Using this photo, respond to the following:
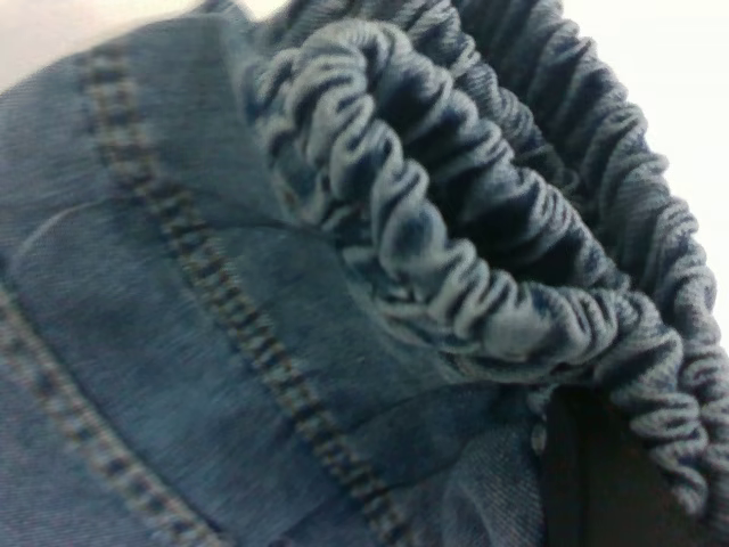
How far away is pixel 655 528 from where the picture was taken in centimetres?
8.4

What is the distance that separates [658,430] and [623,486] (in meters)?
0.023

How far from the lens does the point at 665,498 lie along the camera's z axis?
0.091 metres

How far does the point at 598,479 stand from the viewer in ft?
0.313

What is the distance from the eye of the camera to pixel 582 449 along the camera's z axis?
10.4cm

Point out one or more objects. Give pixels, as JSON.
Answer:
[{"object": "ruffled waistband", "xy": [457, 227]}]

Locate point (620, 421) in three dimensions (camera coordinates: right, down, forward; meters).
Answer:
(0.040, 0.023, 0.114)

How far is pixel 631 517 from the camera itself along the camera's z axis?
86 mm

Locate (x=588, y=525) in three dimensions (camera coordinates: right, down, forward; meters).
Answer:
(0.026, 0.029, 0.084)

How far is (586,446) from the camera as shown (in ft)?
0.342

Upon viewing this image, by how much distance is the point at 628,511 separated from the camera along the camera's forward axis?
8.8 centimetres

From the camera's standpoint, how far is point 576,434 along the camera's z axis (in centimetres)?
10.8
